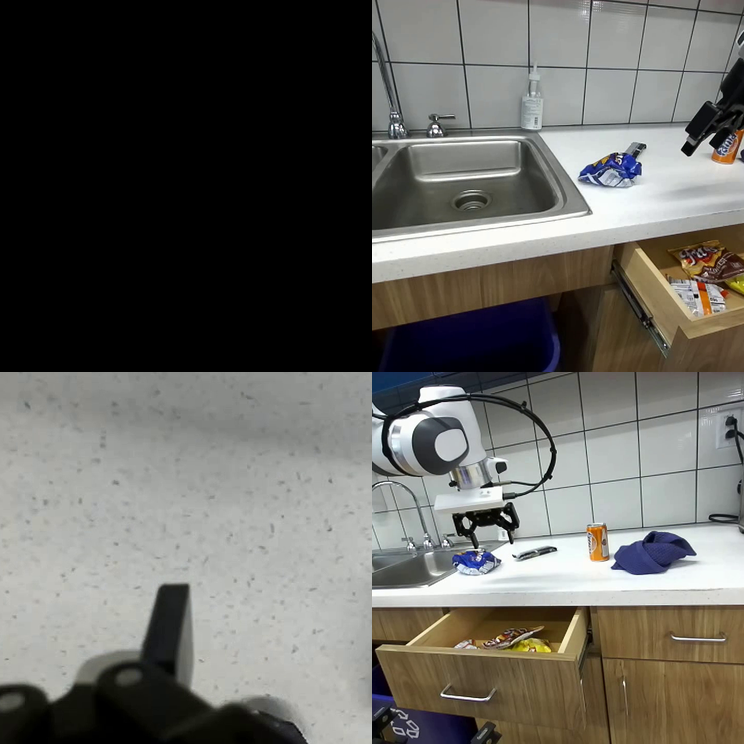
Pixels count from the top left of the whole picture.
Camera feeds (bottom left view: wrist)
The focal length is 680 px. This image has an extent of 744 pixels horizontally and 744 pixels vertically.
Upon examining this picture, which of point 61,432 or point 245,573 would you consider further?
point 245,573

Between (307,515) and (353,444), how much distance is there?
37 millimetres

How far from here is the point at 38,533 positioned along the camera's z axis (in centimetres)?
28.2

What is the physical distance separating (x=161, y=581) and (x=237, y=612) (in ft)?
0.128

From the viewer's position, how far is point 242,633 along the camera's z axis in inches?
12.57

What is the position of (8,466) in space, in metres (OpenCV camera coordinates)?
(-0.066, -0.034, 0.259)

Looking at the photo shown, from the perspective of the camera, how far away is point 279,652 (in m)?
0.328

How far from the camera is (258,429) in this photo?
0.241 metres

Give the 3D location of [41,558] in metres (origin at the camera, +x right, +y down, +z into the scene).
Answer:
(-0.060, 0.000, 0.291)

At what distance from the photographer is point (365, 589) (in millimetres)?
295

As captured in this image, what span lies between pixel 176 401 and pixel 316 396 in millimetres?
49

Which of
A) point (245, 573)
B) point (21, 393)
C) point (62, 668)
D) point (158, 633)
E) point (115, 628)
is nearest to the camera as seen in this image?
point (158, 633)

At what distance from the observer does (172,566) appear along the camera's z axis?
29.1 centimetres

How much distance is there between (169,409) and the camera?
0.238m

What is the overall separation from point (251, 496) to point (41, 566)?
0.096m

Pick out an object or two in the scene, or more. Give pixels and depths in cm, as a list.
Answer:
- speckled white countertop (18, 436): 24.9 cm

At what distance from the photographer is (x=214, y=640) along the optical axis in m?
0.323

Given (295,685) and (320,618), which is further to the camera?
(295,685)
